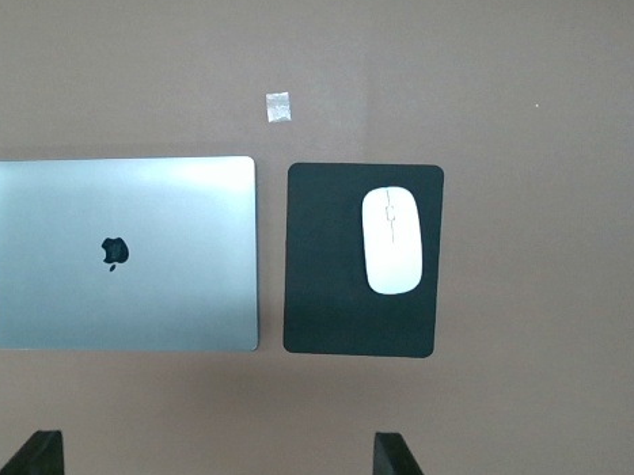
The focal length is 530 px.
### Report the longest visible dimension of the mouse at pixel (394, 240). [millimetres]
~112 mm

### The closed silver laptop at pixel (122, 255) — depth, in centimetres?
~57.5 cm

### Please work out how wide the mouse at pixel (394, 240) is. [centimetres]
~5.9 cm

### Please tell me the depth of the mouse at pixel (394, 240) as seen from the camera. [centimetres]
~53.7 cm

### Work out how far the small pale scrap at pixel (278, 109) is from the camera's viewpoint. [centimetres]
~55.3 cm

